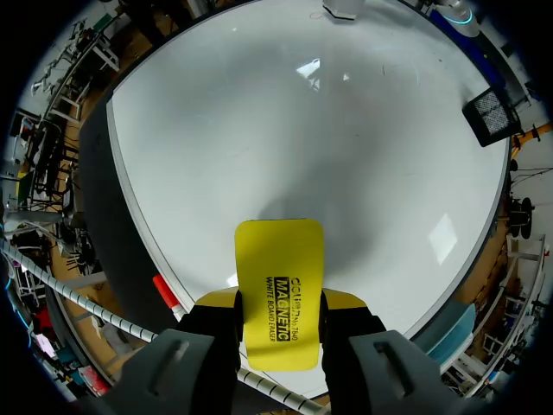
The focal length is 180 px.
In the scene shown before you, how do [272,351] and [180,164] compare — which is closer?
[272,351]

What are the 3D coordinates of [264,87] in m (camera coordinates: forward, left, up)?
(0.156, 0.017, 0.127)

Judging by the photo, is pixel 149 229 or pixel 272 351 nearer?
pixel 272 351

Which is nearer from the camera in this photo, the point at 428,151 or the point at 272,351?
the point at 272,351

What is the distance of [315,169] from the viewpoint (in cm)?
14.9

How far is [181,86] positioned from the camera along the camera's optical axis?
16.1 centimetres

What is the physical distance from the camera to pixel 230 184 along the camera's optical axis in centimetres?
15.1

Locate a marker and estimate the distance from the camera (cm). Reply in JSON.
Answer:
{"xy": [166, 293], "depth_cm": 14.7}

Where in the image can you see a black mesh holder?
(492, 117)

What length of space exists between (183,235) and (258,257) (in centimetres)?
9.8

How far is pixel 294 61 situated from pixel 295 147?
0.383 feet

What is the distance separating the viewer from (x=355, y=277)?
5.62 inches

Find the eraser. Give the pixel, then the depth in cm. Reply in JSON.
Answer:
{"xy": [278, 290], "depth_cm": 9.0}

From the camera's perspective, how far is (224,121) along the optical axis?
0.508 ft

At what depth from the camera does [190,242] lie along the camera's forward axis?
150mm

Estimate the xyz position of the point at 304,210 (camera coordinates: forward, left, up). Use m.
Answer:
(0.147, -0.019, 0.001)

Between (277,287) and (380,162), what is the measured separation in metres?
0.14

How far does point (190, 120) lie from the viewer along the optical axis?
0.515 ft

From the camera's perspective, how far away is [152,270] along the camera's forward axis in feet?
0.50
